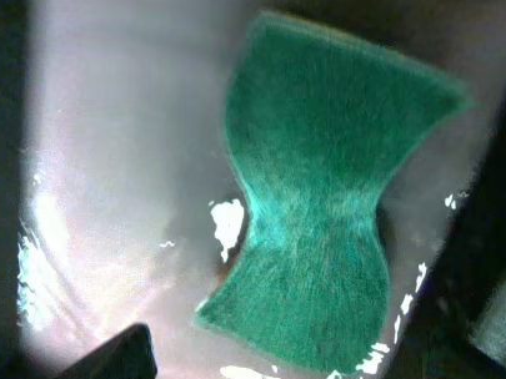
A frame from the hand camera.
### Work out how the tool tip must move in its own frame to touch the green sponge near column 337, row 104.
right: 1.5 cm, then up: 4.6 cm, then forward: 4.8 cm

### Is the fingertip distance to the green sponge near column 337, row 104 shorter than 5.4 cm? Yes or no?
no

